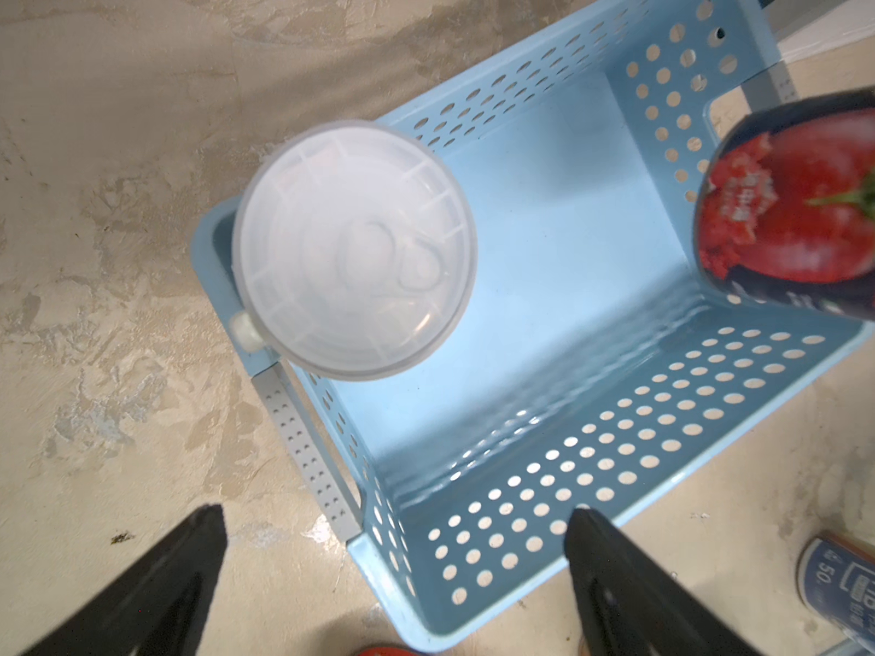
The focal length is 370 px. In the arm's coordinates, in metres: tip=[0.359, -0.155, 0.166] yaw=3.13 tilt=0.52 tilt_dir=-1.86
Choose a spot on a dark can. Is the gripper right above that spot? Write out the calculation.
Dark can: at (819, 201)
Spot straight below the gripper: (366, 408)
Gap right in the picture ≈ 0.151 m
Gap up in the picture ≈ 0.090 m
Picture right, in the arm's axes = (cos(yaw), sin(yaw)) = (cos(3.13), sin(3.13)) = (-1.000, 0.012)
Picture up, in the arm's axes = (-sin(yaw), cos(yaw)) = (-0.012, -1.000)
Move = gap right · picture right + gap up · picture up = 0.151 · (-1.000, 0.012) + 0.090 · (-0.012, -1.000) = (-0.152, -0.088) m
New position = tip + move = (0.359, -0.155) + (-0.152, -0.088) = (0.207, -0.243) m
Distance to move = √((-0.152)² + (-0.088)²) = 0.176 m
Lined up (within 0.02 m)? 0.176 ≥ 0.02, so no
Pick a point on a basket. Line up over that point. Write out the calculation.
Basket: at (600, 374)
Spot straight below the gripper: (366, 408)
Gap right in the picture ≈ 0.168 m
Gap up in the picture ≈ 0.017 m
Picture right, in the arm's axes = (cos(yaw), sin(yaw)) = (cos(3.13), sin(3.13)) = (-1.000, 0.012)
Picture up, in the arm's axes = (-sin(yaw), cos(yaw)) = (-0.012, -1.000)
Move = gap right · picture right + gap up · picture up = 0.168 · (-1.000, 0.012) + 0.017 · (-0.012, -1.000) = (-0.168, -0.015) m
New position = tip + move = (0.359, -0.155) + (-0.168, -0.015) = (0.191, -0.170) m
Distance to move = √((-0.168)² + (-0.015)²) = 0.169 m
Lined up before moving (within 0.02 m)? 0.169 ≥ 0.02, so no
